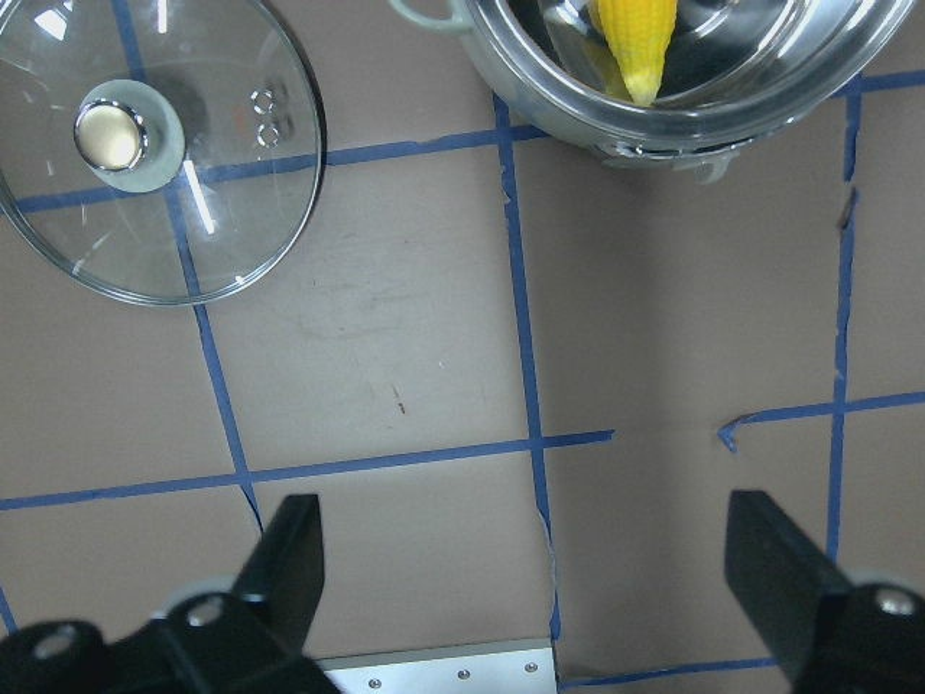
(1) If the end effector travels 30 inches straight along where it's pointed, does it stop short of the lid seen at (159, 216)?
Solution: no
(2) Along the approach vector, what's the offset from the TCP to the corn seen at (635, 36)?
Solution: 10.1 inches
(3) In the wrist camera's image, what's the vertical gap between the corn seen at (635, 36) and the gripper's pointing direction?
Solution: 6.3 inches up
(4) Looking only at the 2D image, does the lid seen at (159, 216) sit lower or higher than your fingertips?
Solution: higher
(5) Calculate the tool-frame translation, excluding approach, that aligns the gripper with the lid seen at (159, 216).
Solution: 9.7 inches left, 2.4 inches up
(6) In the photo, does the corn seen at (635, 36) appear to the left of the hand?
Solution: no
